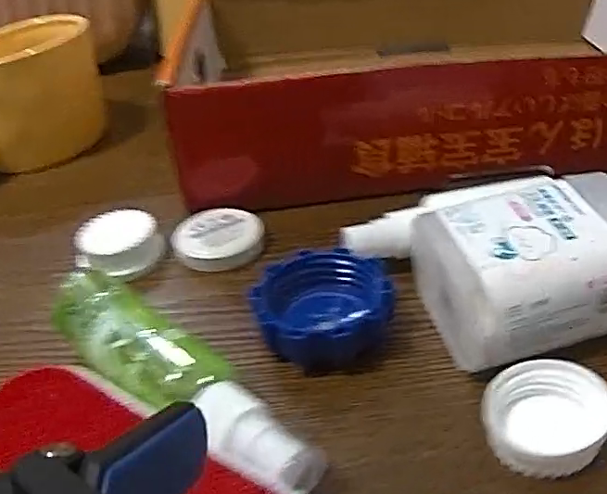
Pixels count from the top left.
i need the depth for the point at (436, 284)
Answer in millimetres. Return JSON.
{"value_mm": 256}
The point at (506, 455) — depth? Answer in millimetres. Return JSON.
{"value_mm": 202}
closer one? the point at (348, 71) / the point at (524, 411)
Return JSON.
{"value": "point at (524, 411)"}
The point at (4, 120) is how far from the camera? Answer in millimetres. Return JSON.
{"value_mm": 406}
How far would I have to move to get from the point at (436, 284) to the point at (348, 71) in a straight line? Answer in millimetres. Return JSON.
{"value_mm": 113}
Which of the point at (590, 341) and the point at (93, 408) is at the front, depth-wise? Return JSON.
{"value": "point at (93, 408)"}
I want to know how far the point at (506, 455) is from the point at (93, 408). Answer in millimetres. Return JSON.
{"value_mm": 131}
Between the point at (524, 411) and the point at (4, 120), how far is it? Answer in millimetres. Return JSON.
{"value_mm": 352}
